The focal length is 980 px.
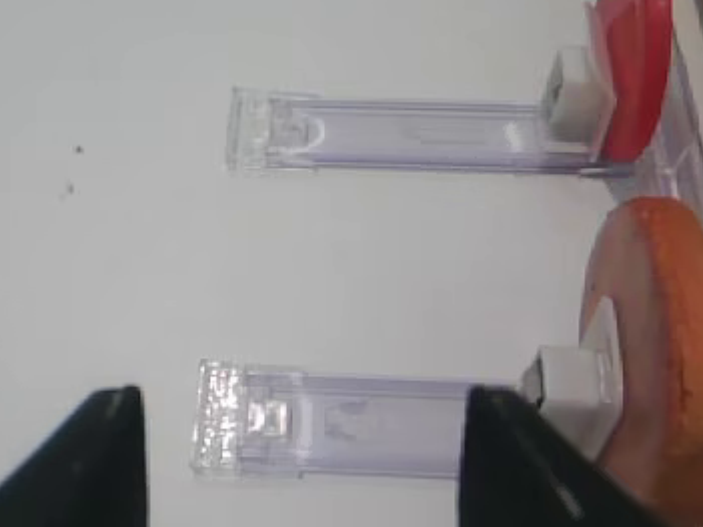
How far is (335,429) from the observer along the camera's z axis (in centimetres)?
34.2

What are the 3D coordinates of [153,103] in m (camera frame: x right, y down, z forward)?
(-0.087, -0.071, 0.425)

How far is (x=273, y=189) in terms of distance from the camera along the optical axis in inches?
15.68

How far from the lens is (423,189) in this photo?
39.7 cm

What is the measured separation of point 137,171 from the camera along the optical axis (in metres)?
0.405

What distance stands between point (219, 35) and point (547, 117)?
158mm

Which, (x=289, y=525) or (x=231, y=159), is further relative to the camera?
(x=231, y=159)

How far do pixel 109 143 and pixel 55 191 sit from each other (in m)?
0.031

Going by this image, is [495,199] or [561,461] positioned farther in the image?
[495,199]

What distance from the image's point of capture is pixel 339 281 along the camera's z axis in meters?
0.374

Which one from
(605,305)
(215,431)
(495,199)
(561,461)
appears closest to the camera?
(561,461)

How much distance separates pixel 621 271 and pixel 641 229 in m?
0.018

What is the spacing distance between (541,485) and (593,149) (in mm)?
304

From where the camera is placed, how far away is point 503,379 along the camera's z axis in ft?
1.149

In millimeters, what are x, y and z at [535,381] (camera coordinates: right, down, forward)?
(54, 34, 294)

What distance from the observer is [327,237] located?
0.386m

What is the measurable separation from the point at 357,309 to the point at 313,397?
3.8 centimetres

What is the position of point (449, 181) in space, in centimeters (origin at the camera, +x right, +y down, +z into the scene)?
(4.0, -3.3, 39.7)

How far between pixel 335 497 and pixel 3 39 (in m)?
0.268

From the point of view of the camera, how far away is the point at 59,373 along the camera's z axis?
0.358 m

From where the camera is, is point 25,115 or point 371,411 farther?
point 25,115

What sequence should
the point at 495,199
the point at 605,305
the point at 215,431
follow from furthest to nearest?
the point at 495,199 > the point at 215,431 > the point at 605,305

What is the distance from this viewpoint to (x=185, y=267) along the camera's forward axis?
0.380 meters
